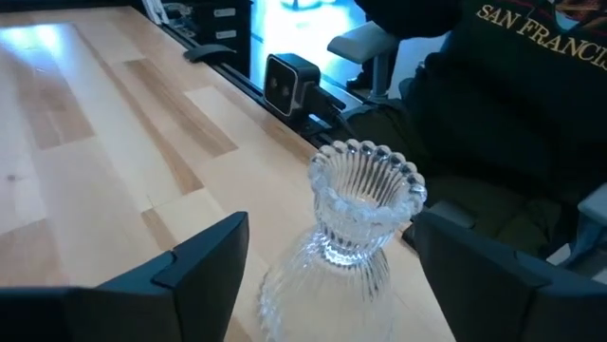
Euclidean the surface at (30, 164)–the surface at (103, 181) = 63 millimetres
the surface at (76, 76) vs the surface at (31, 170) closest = the surface at (31, 170)
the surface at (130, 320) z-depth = 46 millimetres
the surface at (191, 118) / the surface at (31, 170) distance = 133 millimetres
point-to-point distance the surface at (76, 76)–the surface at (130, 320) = 418 millimetres
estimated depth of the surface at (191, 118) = 311 millimetres
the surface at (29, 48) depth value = 404 millimetres
